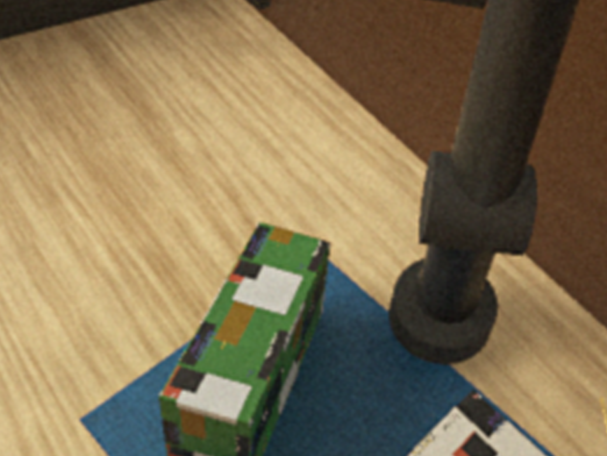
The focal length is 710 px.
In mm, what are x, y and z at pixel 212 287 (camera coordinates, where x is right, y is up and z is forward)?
(-75, -48, 686)

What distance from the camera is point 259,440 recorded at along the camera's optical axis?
1.814ft

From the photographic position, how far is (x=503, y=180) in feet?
1.611

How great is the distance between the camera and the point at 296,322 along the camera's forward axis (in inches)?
21.58

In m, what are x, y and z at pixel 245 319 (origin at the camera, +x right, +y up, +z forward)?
(-0.037, -0.062, 0.544)

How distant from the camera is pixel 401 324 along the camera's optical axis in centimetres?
63.0

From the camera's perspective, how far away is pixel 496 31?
0.418m

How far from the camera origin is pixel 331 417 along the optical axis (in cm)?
60.9

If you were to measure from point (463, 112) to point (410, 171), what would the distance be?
309 mm

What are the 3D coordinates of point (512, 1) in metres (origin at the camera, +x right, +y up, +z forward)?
(0.123, 0.134, 0.398)

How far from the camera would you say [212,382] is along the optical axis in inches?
20.23

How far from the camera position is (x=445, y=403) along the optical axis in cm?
61.6

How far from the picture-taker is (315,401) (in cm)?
61.8
